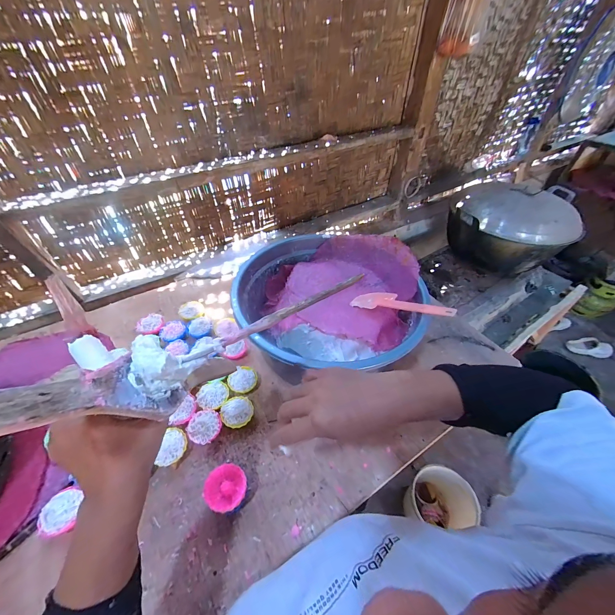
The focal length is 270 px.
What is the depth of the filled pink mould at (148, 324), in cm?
69.5
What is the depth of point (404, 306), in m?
0.571
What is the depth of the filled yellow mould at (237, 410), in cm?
54.4
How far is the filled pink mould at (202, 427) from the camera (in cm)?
52.0
